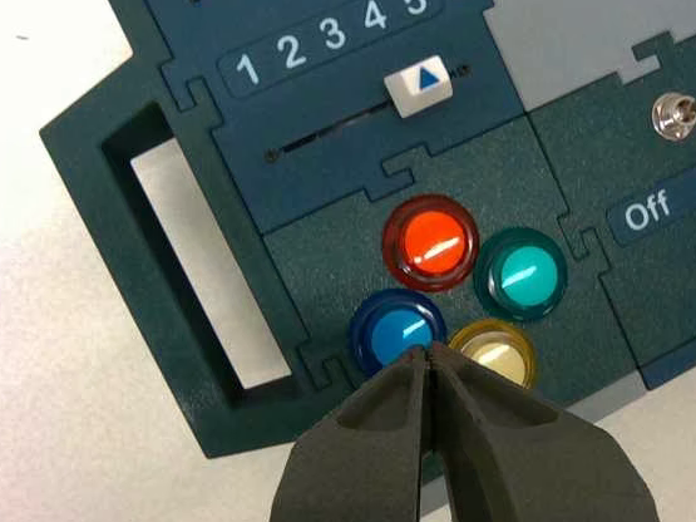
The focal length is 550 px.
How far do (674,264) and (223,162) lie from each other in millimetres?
160

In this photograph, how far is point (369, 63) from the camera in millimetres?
180

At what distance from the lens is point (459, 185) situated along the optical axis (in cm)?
18.2

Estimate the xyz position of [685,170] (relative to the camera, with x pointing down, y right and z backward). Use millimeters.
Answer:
(-33, 122, -187)

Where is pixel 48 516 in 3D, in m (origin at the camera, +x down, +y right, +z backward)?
(0.120, -0.140, -0.261)

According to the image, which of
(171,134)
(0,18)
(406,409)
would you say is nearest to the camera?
(406,409)

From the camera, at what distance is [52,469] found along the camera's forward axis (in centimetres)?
26.1

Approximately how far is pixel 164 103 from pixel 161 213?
94mm

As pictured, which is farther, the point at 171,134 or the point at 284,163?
the point at 171,134

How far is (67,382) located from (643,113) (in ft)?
0.885

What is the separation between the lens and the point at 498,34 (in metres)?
0.183

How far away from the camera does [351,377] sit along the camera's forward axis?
0.180 m

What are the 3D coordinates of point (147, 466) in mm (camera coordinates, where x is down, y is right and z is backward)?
(98, -95, -263)

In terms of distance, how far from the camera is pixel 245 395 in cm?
18.9

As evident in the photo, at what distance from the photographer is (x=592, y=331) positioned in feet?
0.606

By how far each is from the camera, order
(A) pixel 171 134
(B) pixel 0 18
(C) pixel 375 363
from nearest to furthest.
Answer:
(C) pixel 375 363 < (A) pixel 171 134 < (B) pixel 0 18

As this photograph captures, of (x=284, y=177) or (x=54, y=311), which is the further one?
(x=54, y=311)

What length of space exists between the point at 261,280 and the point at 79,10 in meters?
0.174

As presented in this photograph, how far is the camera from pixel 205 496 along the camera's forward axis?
0.265 m

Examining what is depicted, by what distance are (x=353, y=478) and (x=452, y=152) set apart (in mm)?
131

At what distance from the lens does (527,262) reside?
0.175 meters

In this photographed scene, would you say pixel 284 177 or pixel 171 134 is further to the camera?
pixel 171 134

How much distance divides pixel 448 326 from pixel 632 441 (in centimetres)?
16.9
